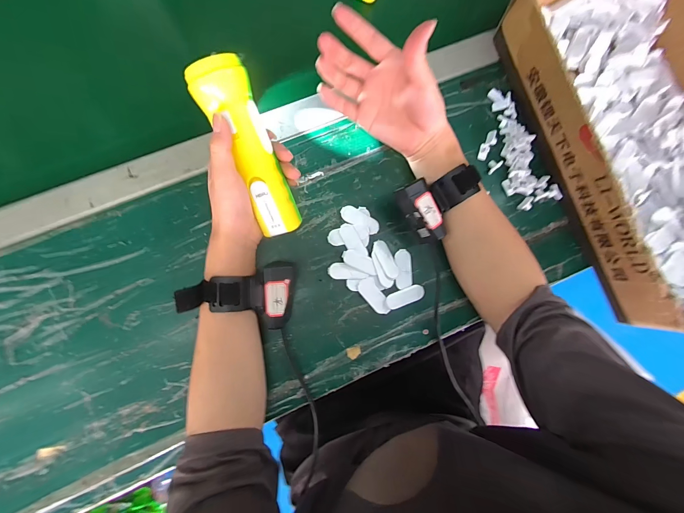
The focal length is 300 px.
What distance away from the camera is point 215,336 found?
30.3 cm

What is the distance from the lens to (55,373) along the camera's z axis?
331 millimetres

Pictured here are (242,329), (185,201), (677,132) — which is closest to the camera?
(242,329)

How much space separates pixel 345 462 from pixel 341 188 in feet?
1.277

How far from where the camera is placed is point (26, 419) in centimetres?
32.8

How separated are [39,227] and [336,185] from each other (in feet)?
1.097

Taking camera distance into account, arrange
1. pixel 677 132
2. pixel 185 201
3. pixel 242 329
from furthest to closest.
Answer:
pixel 677 132 → pixel 185 201 → pixel 242 329

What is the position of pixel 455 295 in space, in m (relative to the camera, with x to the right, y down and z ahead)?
(0.143, 0.050, 0.383)

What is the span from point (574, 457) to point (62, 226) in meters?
0.540

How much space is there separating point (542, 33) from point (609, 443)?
392 mm

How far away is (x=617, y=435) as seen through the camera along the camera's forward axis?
224 mm

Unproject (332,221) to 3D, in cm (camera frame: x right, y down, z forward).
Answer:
(-1.2, -4.3, 37.1)

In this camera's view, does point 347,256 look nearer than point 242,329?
No

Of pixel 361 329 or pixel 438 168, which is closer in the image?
pixel 438 168

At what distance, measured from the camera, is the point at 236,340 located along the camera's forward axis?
0.315m

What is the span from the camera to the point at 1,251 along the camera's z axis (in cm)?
33.1

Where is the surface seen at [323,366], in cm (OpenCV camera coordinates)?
(-2.3, 13.2, 36.5)

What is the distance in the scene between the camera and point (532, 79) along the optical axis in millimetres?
362

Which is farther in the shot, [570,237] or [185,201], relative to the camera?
[570,237]

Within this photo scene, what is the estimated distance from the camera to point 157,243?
0.351 metres

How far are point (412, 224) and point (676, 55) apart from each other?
43.3cm

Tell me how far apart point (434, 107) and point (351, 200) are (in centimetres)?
13.4

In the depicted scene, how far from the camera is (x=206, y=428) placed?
0.288 m
